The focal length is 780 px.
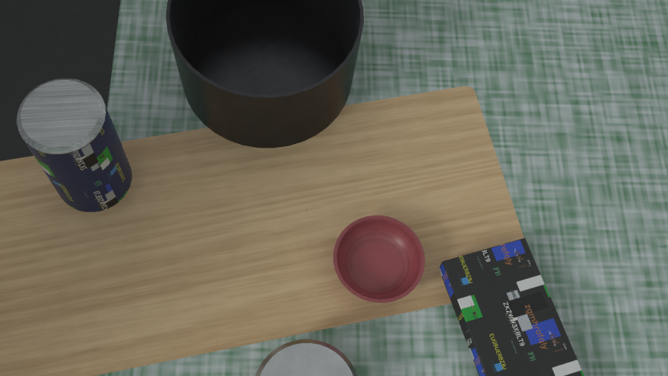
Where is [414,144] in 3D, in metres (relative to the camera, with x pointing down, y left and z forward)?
(-0.041, -0.076, 0.732)

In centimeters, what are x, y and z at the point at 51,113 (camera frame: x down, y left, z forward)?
(-5.7, 21.4, 58.6)

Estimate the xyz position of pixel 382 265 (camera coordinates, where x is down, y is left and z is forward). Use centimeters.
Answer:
(6.7, -4.3, 67.7)

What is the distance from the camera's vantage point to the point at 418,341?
2.151 ft

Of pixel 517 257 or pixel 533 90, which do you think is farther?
pixel 533 90

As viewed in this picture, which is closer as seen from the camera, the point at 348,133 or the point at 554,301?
the point at 554,301

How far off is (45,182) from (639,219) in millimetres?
541

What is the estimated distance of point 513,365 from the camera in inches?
24.81

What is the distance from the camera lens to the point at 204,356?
0.640m

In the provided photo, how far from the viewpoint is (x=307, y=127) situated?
705mm

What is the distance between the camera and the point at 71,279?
659 millimetres

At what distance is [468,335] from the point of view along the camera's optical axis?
0.645 meters

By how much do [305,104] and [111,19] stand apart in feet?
4.441

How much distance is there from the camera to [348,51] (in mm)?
751

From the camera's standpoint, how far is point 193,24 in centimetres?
74.2

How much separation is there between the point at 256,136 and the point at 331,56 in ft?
0.407

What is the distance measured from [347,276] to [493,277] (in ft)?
0.410

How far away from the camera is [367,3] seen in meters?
0.797

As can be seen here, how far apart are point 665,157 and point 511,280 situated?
0.709 feet

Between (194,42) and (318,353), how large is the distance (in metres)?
0.335
